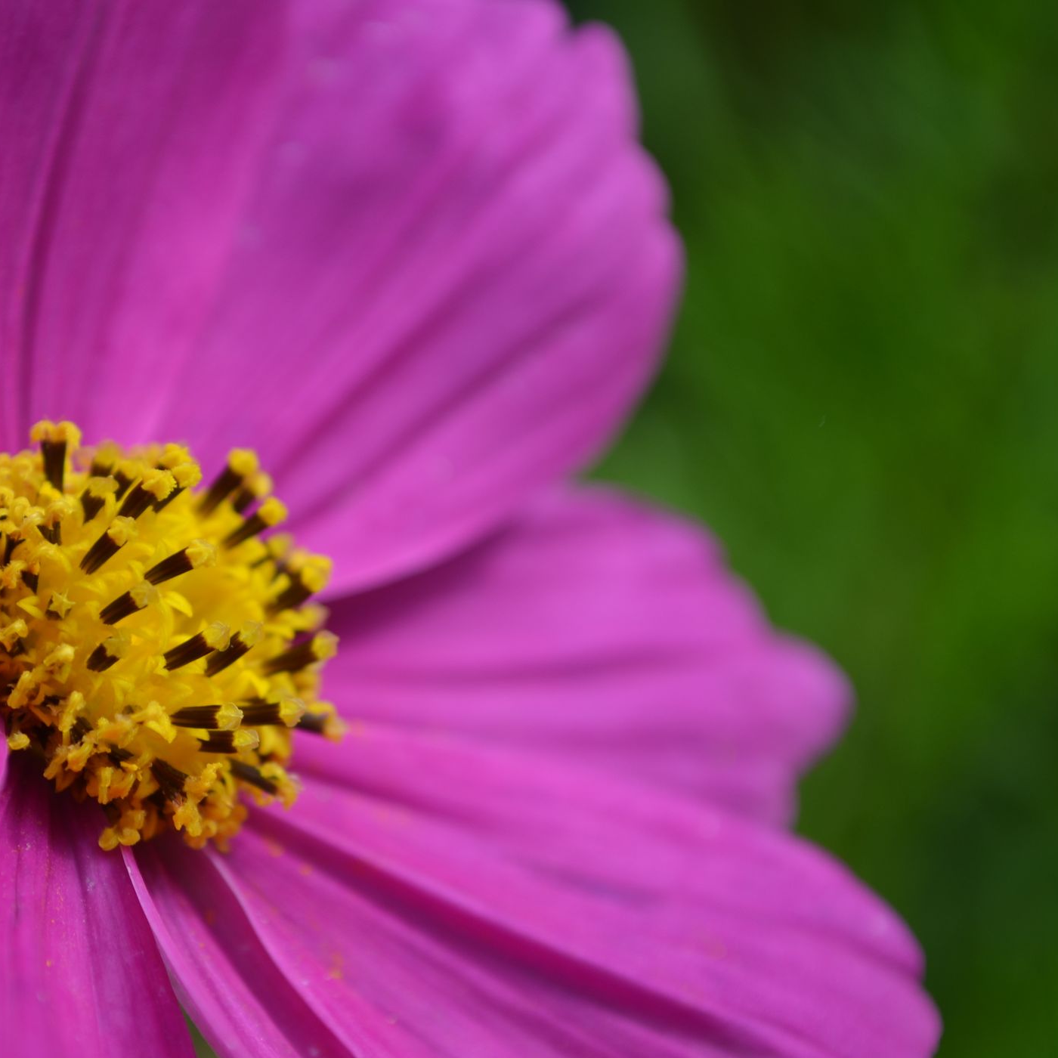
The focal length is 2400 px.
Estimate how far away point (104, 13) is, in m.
0.086
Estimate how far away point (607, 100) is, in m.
0.101
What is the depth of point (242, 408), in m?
0.097
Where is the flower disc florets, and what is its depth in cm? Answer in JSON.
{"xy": [144, 629], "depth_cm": 8.3}
